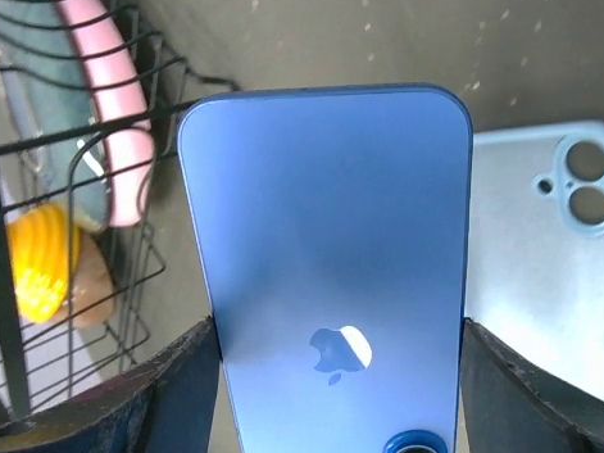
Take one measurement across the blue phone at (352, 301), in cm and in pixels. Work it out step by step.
Actual size ≈ 6.9 cm
Endpoints: (212, 305), (463, 298)
Size in the image = sqrt((463 - 212)^2 + (305 - 298)^2) = 251 px
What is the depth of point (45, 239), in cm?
46.9
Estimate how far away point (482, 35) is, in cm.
20.2
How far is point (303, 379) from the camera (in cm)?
14.9
